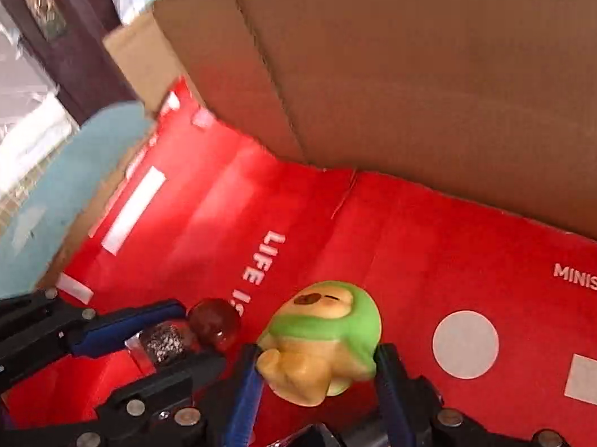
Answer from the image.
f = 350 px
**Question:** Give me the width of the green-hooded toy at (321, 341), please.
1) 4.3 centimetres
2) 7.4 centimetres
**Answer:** 1) 4.3 centimetres

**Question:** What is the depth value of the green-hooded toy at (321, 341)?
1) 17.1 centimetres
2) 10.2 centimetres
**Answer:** 2) 10.2 centimetres

